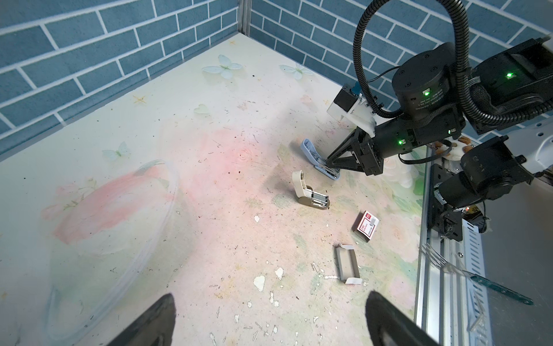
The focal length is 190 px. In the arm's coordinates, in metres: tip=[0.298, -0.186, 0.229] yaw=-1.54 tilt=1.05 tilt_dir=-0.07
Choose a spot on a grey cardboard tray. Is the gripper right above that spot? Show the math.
Grey cardboard tray: at (348, 268)
Where the gripper would land: (239, 317)
Error right in the picture ≈ 0.182 m
Error up in the picture ≈ 0.065 m
Picture right, in the arm's axes = (cos(yaw), sin(yaw)) = (cos(-1.54), sin(-1.54)) = (0.031, -1.000)
Picture up, in the arm's axes = (-sin(yaw), cos(yaw)) = (1.000, 0.031)
Move = error right × picture right + error up × picture up = 0.182 × (0.031, -1.000) + 0.065 × (1.000, 0.031) = (0.071, -0.180) m
New position = tip + move = (0.298, -0.186) + (0.071, -0.180) = (0.369, -0.366) m
Distance to move = √(0.071² + (-0.180)²) = 0.193 m
Lined up (within 0.02 m)? 0.193 ≥ 0.02, so no
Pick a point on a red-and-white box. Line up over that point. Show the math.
Red-and-white box: at (369, 221)
Where the gripper would land: (239, 317)
Error right in the picture ≈ 0.244 m
Error up in the picture ≈ 0.148 m
Picture right, in the arm's axes = (cos(yaw), sin(yaw)) = (cos(-1.54), sin(-1.54)) = (0.031, -1.000)
Picture up, in the arm's axes = (-sin(yaw), cos(yaw)) = (1.000, 0.031)
Move = error right × picture right + error up × picture up = 0.244 × (0.031, -1.000) + 0.148 × (1.000, 0.031) = (0.156, -0.239) m
New position = tip + move = (0.298, -0.186) + (0.156, -0.239) = (0.454, -0.425) m
Distance to move = √(0.156² + (-0.239)²) = 0.285 m
Lined up before the move (within 0.02 m)? 0.285 ≥ 0.02, so no
